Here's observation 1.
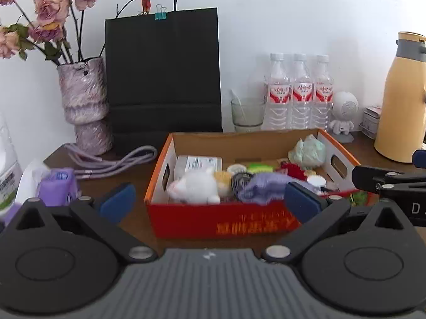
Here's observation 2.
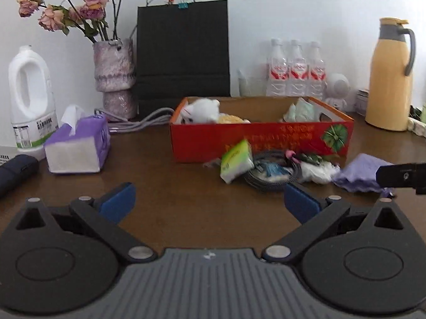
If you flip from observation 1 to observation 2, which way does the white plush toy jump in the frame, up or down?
up
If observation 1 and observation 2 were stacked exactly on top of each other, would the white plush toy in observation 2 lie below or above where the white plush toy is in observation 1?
above
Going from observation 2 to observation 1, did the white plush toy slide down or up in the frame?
down
